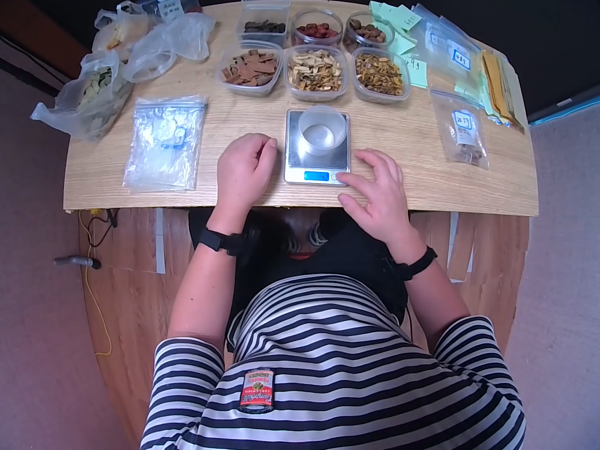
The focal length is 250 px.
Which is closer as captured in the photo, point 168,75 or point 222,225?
point 222,225

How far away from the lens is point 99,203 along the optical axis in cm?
40.8

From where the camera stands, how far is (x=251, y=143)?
350mm

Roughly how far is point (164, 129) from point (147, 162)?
69 millimetres

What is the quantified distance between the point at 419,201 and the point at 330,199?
0.554ft

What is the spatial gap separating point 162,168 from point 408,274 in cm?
47.4

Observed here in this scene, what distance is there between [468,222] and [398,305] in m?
0.922

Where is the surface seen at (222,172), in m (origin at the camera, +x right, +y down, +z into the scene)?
(-0.118, -0.080, 0.367)

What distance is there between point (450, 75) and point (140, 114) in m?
0.658

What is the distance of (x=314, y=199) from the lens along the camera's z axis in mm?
420

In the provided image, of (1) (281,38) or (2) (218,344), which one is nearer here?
(2) (218,344)

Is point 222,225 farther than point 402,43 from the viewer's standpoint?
No

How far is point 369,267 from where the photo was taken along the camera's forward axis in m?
0.573

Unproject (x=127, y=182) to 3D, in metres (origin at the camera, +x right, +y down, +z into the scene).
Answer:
(-0.332, -0.084, 0.399)

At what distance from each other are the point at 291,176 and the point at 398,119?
236 mm

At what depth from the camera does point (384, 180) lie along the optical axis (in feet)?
1.192

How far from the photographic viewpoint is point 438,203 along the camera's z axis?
0.426 meters

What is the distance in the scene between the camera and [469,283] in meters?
1.172

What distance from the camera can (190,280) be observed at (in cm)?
35.0

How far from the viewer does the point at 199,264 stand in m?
0.356

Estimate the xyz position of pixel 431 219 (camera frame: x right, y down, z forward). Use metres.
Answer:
(0.671, -0.027, 1.157)
